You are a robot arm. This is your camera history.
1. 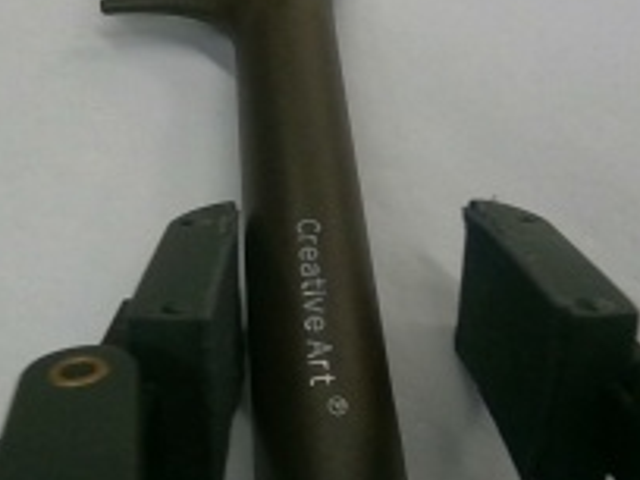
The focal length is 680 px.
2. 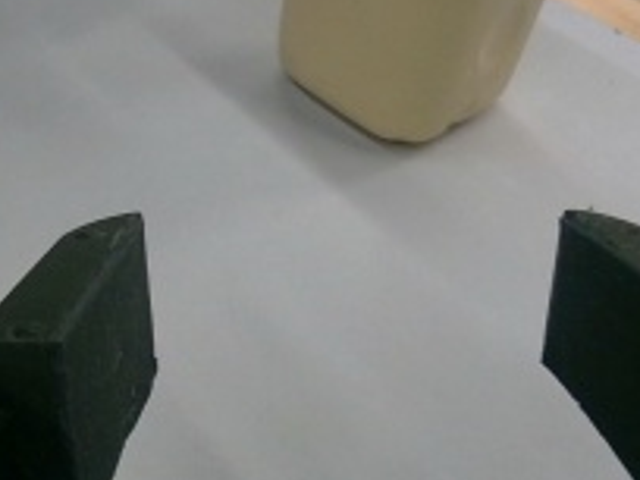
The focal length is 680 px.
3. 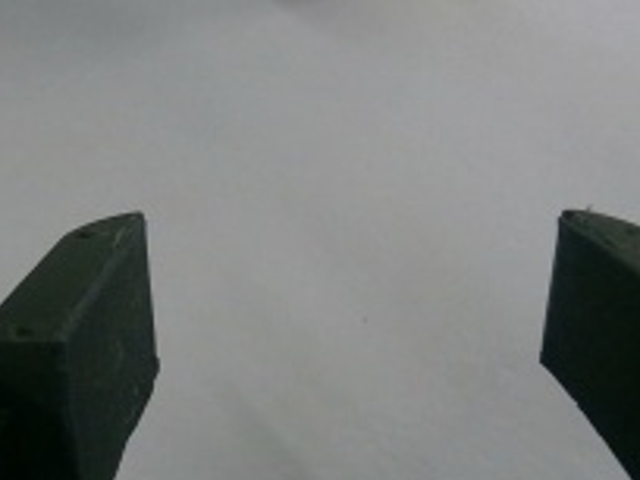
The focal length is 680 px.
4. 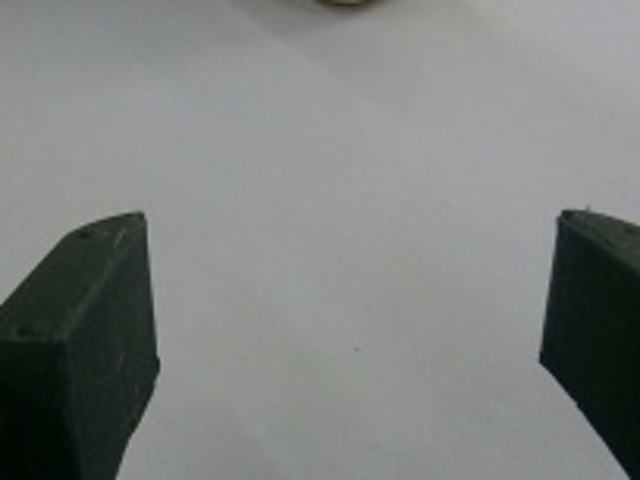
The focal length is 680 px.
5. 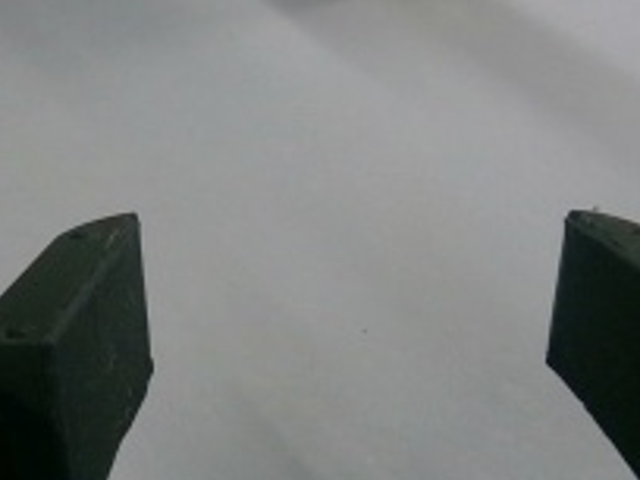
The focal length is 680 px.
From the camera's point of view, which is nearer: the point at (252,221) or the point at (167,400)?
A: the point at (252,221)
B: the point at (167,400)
B: the point at (167,400)
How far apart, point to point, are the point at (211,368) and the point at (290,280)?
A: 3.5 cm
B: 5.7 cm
A: 3.5 cm
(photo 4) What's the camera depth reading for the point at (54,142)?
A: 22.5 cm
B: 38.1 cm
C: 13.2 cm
A: 22.5 cm
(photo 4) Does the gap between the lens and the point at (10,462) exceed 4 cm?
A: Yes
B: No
A: Yes
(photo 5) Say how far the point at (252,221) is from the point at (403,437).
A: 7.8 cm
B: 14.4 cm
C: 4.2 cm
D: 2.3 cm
A: 7.8 cm
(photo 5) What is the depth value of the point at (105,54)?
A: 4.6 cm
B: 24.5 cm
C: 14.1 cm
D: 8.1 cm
B: 24.5 cm
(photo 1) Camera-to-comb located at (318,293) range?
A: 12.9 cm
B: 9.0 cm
B: 9.0 cm
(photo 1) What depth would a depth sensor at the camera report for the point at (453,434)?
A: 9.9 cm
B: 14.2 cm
A: 9.9 cm
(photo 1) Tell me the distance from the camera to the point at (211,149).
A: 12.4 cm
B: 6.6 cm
A: 12.4 cm
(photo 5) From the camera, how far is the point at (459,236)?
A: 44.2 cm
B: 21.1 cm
B: 21.1 cm
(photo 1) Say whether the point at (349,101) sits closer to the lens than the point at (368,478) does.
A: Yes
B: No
B: No
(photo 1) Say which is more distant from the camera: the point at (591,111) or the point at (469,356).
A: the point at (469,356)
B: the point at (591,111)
B: the point at (591,111)
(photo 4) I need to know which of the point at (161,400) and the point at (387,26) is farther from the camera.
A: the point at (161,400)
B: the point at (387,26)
B: the point at (387,26)
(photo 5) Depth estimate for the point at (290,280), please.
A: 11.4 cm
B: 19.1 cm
B: 19.1 cm
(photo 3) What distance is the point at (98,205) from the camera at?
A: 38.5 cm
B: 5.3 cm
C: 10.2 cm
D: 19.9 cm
D: 19.9 cm
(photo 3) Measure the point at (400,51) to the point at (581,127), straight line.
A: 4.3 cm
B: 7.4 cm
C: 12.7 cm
B: 7.4 cm
